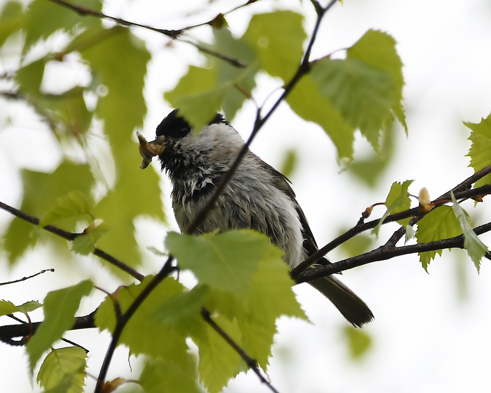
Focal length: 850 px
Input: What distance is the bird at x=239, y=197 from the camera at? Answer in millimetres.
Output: The bird at x=239, y=197 sits about 314 mm away.
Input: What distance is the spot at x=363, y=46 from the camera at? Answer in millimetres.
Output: The spot at x=363, y=46 sits about 189 mm away.
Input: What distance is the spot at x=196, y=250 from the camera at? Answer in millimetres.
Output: The spot at x=196, y=250 sits about 187 mm away.
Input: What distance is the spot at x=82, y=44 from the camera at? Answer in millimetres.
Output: The spot at x=82, y=44 sits about 241 mm away.
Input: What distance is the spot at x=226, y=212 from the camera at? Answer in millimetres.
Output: The spot at x=226, y=212 sits about 311 mm away.
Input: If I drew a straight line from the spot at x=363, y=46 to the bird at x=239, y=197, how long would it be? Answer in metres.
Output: approx 0.132 m
